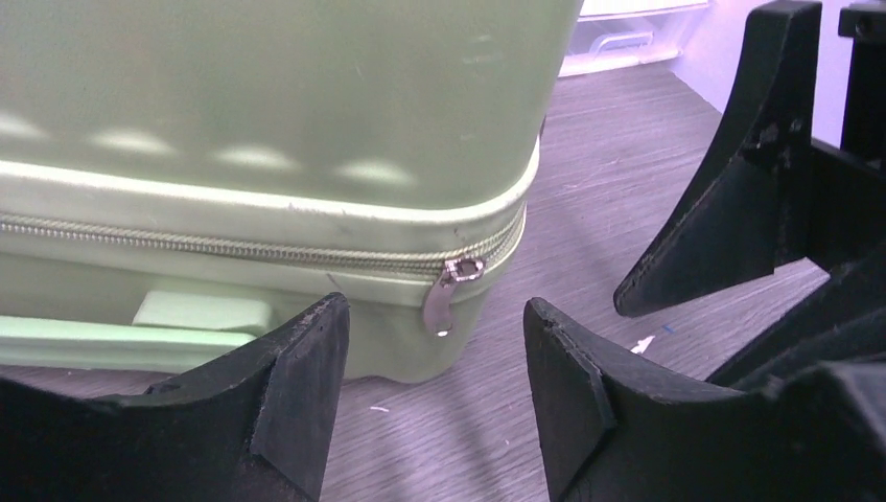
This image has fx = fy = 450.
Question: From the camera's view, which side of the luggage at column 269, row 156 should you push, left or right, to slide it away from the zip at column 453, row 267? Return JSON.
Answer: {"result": "right"}

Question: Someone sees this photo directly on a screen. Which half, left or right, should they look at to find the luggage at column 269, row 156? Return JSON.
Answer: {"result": "left"}

